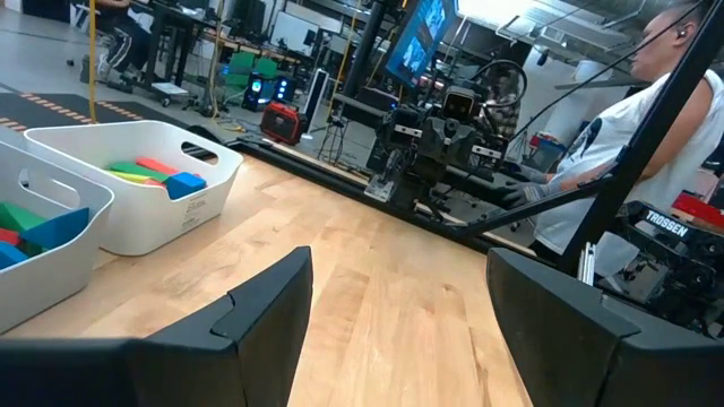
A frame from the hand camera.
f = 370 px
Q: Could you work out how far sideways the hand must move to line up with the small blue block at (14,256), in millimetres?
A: left by 248
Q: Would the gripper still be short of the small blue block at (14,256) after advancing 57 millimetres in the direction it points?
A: yes
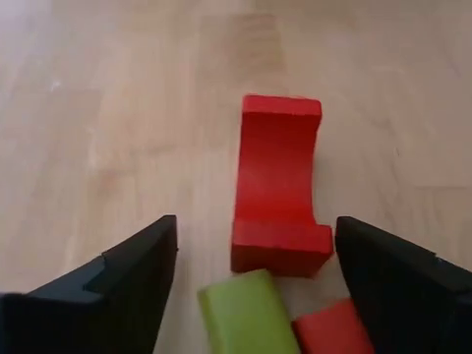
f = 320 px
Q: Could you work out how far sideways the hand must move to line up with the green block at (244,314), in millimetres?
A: left by 5
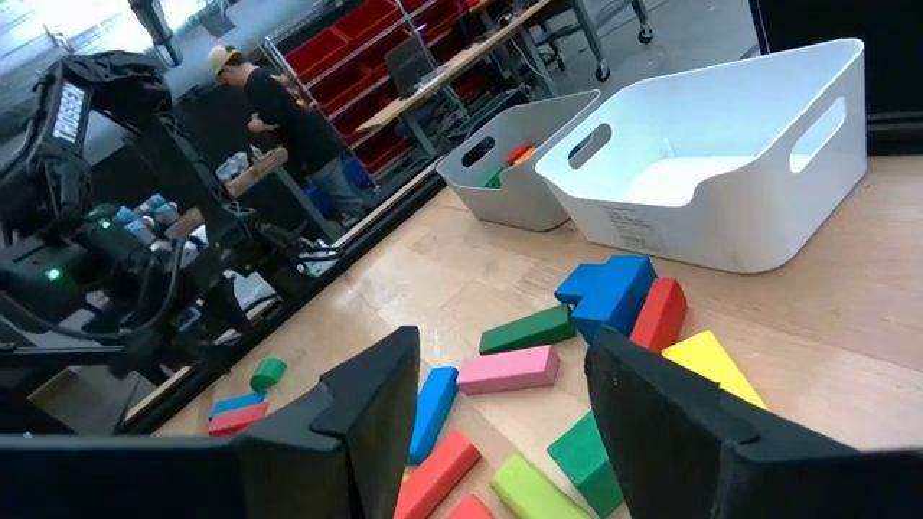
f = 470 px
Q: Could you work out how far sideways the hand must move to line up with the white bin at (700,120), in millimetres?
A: right by 188
